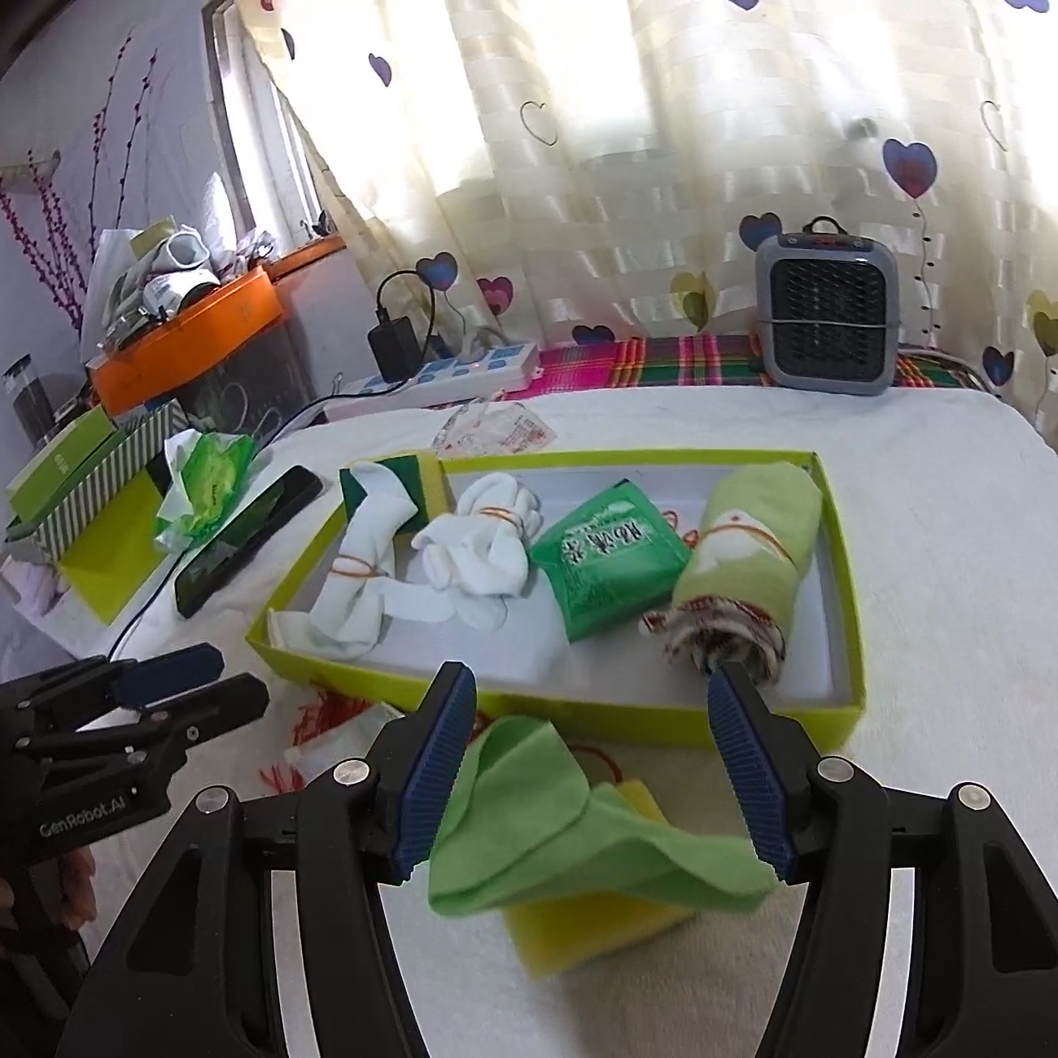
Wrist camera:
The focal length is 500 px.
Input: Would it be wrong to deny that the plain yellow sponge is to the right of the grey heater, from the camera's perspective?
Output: No
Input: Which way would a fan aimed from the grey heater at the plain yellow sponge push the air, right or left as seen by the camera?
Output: Left
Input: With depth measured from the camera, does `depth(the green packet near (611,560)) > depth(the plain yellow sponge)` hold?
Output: Yes
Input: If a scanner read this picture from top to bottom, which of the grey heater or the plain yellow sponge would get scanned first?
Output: The grey heater
